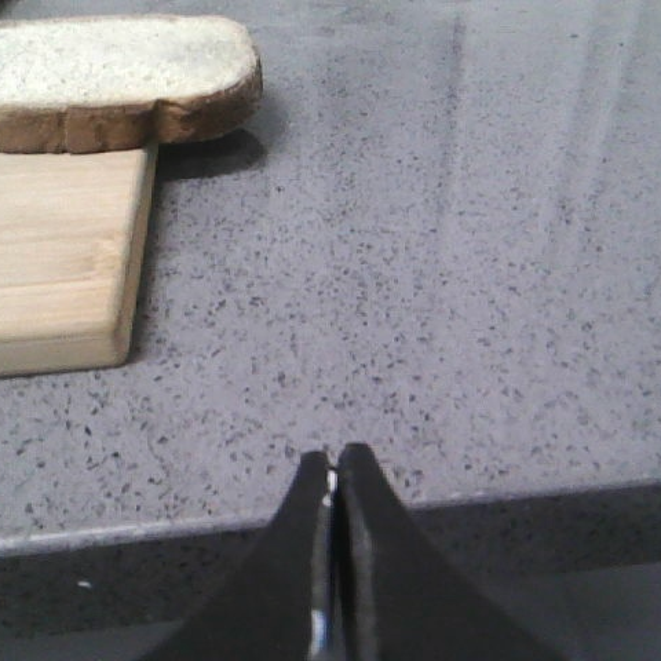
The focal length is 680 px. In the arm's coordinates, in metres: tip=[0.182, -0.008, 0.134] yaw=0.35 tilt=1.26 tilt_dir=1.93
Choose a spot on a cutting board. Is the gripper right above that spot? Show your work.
Cutting board: at (18, 248)
Spot straight below the gripper: (353, 596)
Offset right in the picture ≈ -0.097 m
Offset up in the picture ≈ 0.100 m
Picture right, in the arm's axes = (cos(yaw), sin(yaw)) = (cos(0.35), sin(0.35)) = (0.939, 0.343)
Picture up, in the arm's axes = (-sin(yaw), cos(yaw)) = (-0.343, 0.939)
Move = offset right × picture right + offset up × picture up = -0.097 × (0.939, 0.343) + 0.100 × (-0.343, 0.939) = (-0.125, 0.061) m
Goal = tip + move = (0.182, -0.008) + (-0.125, 0.061) = (0.057, 0.053) m
Length of the move = √((-0.125)² + 0.061²) = 0.139 m
Lined up (within 0.02 m)? 0.139 ≥ 0.02, so no
